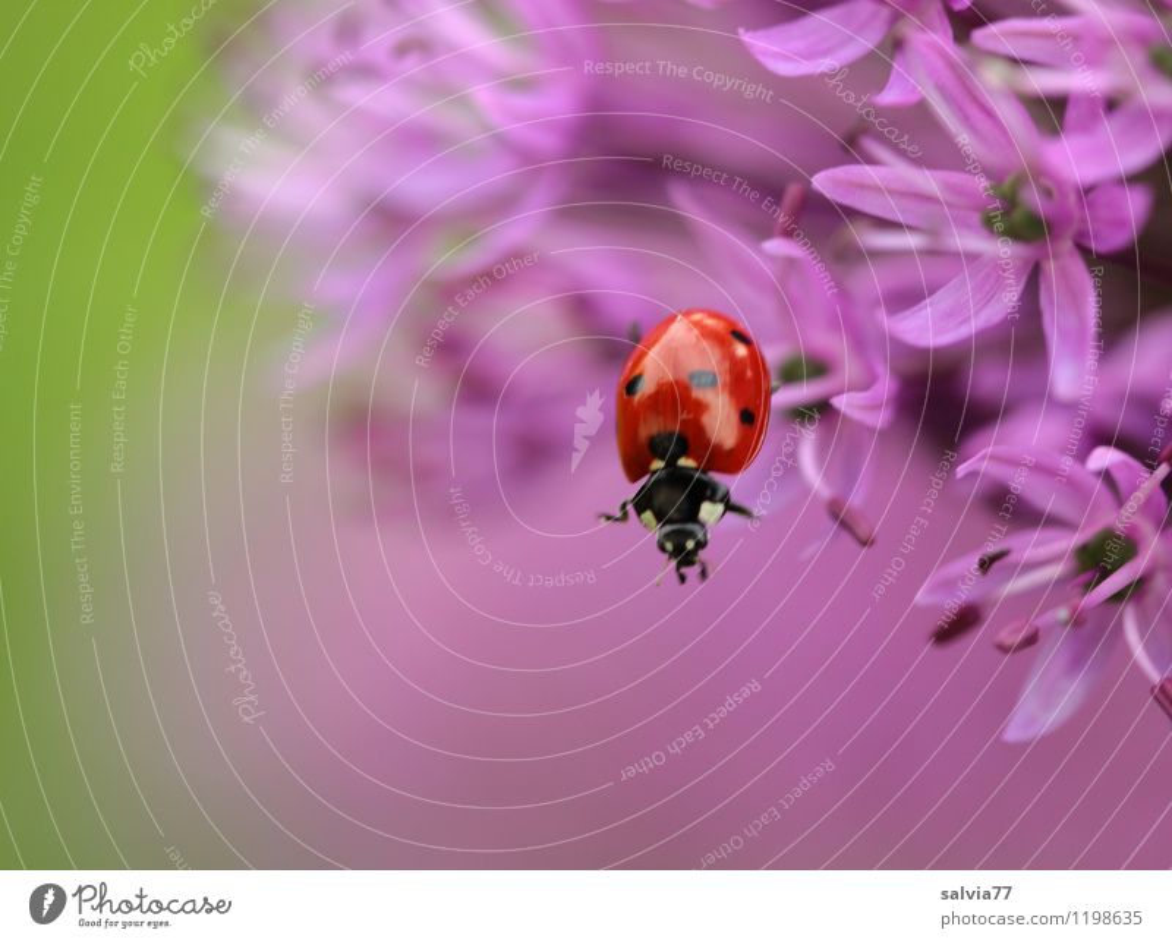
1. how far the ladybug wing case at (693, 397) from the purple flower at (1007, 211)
13 millimetres
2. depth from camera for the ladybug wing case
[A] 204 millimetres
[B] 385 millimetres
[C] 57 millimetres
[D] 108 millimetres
[C]
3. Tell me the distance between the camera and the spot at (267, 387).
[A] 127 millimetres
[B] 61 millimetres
[B]
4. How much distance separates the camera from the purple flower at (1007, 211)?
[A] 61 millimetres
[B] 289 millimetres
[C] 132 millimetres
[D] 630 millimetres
[A]
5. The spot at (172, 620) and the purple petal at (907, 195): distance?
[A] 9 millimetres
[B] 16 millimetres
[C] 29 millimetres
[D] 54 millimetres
[C]
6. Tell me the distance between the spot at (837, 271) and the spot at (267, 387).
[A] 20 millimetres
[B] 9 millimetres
[A]
